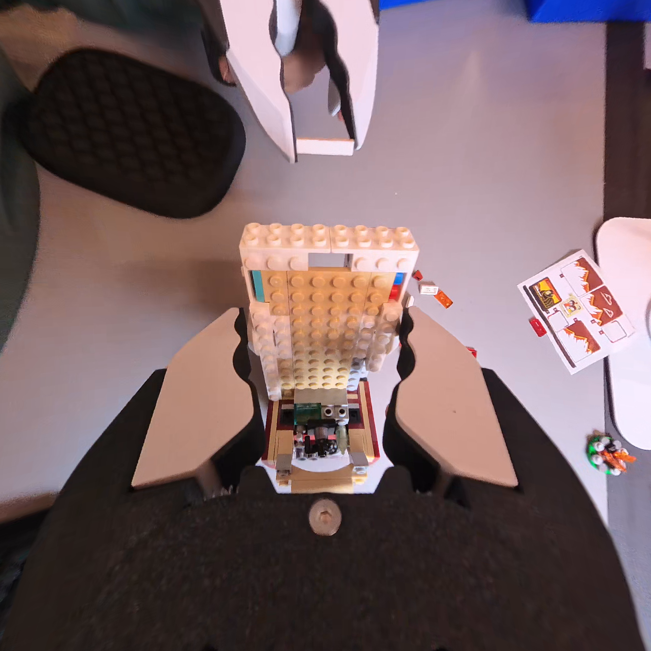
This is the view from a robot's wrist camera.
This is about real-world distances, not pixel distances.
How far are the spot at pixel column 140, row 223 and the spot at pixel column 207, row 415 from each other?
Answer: 25.2 centimeters
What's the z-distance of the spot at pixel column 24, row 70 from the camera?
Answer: 25.9 centimeters
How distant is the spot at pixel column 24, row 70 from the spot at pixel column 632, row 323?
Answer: 63.1 centimeters
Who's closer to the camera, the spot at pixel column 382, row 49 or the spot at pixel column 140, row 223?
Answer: the spot at pixel column 140, row 223
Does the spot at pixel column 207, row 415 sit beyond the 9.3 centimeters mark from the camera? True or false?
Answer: false
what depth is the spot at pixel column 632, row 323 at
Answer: 26.6 centimeters
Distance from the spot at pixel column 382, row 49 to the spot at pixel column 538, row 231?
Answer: 25.1 centimeters
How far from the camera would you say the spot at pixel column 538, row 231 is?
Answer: 27.6 centimeters
